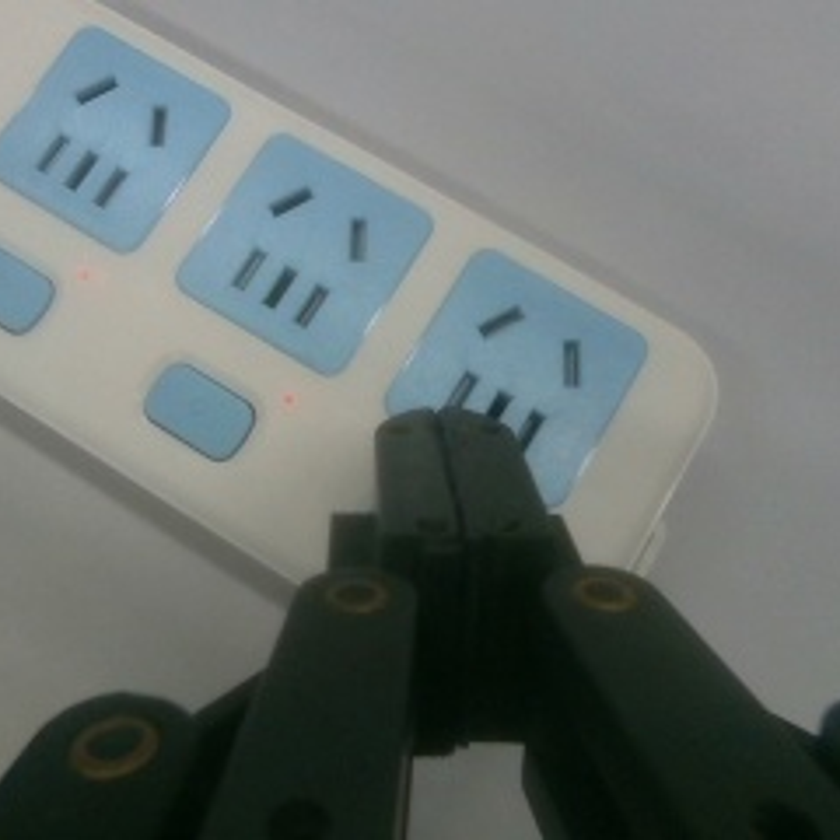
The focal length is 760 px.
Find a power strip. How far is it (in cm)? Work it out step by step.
Pixel: (204, 285)
Edge pixels: (141, 485), (338, 138)
Apparent size = sqrt((338 - 141)**2 + (485 - 138)**2) = 399 px
True size ~ 6.9 cm
Depth = focal length * true size / apparent size = 760 * 6.9 / 399 = 13.1 cm
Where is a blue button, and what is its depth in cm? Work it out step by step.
Pixel: (197, 411)
Edge pixels: (155, 381), (242, 440)
Apparent size = sqrt((242 - 155)**2 + (440 - 381)**2) = 105 px
True size ~ 1.8 cm
Depth = focal length * true size / apparent size = 760 * 1.8 / 105 = 13.0 cm
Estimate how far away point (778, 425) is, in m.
0.156
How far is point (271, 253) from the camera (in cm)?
13.1
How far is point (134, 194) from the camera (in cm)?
13.4
